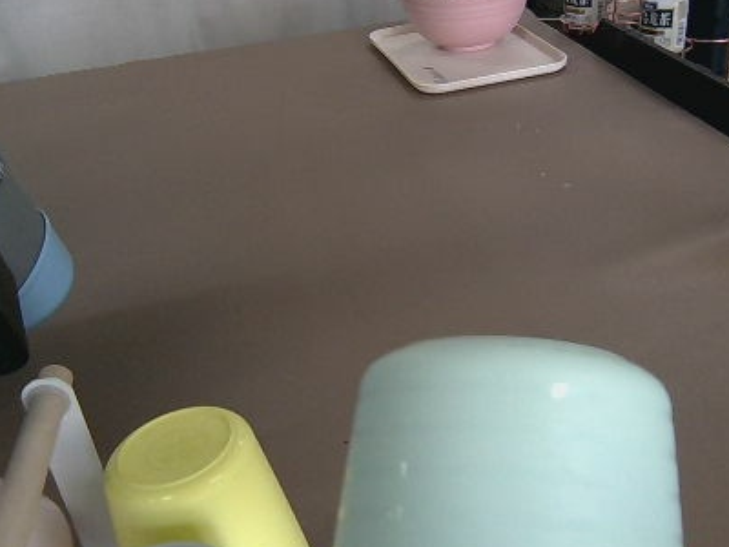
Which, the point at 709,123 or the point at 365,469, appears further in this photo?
the point at 709,123

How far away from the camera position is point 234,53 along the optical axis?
1351 millimetres

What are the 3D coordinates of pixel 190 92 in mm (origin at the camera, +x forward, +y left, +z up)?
(1204, 245, 257)

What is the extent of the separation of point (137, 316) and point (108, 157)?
14.83 inches

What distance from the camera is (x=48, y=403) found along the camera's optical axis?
338 millimetres

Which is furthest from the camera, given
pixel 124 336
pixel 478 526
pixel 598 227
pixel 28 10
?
pixel 28 10

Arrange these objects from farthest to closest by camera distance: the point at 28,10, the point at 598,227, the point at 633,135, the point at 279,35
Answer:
1. the point at 279,35
2. the point at 28,10
3. the point at 633,135
4. the point at 598,227

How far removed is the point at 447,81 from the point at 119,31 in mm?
1041

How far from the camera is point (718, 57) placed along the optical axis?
1.132m

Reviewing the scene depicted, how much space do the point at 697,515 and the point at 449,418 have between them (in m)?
0.397

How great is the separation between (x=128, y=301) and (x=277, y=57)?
0.676m

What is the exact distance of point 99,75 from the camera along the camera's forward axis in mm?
1320

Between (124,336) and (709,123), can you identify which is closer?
(124,336)

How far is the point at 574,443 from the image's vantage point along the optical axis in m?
0.122

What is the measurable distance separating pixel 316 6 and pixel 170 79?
768 millimetres

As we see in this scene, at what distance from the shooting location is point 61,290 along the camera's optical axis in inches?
19.33

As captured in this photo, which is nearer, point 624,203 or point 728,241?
point 728,241

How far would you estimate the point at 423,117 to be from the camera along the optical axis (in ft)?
3.353

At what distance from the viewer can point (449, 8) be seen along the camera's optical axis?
1.152 meters

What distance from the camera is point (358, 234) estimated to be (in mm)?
790

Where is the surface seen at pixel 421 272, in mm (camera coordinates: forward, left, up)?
(719, -49, 1)

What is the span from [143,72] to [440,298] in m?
0.820

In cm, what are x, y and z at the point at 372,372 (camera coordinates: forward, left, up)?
(14.5, -0.1, -1.7)
